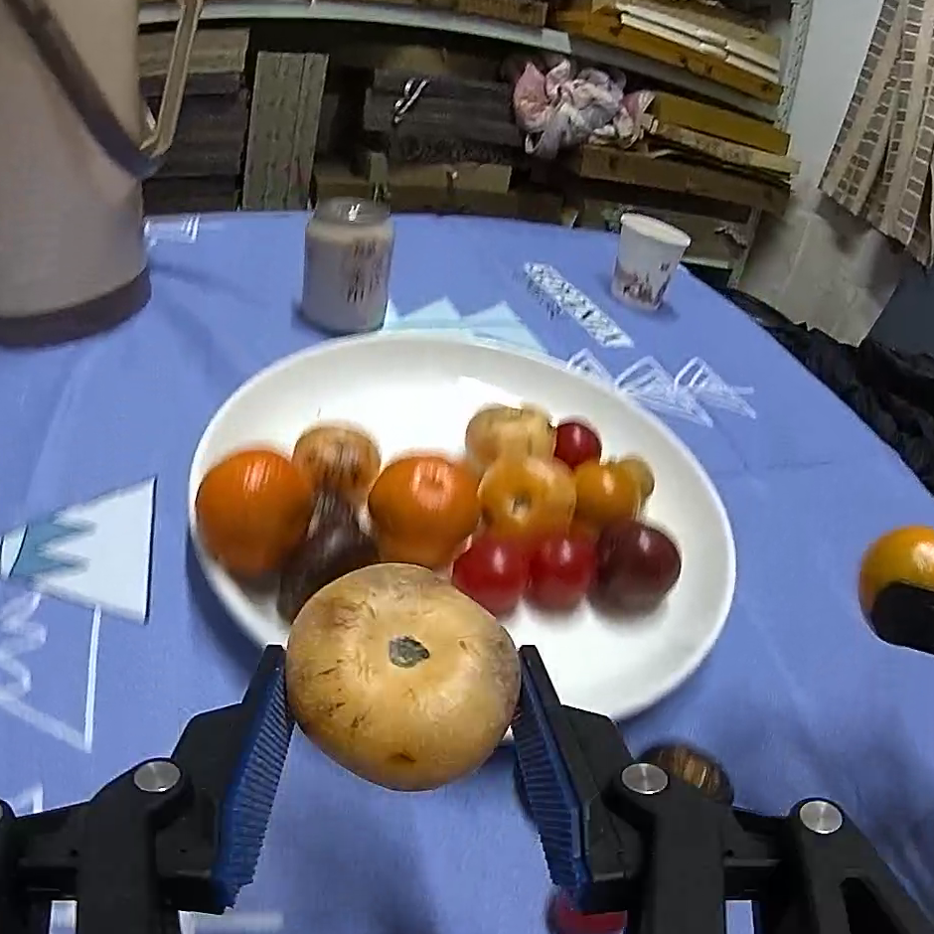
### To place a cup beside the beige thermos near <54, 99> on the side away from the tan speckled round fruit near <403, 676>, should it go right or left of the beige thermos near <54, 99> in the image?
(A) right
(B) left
(B) left

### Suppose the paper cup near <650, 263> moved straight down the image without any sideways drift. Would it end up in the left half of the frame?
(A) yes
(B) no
(B) no

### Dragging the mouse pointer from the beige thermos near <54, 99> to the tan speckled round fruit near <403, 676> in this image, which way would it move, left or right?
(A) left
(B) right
(B) right

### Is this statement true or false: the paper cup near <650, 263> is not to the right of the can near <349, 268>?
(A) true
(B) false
(B) false

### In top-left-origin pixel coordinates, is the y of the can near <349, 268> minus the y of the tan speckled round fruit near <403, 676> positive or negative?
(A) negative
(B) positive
(A) negative

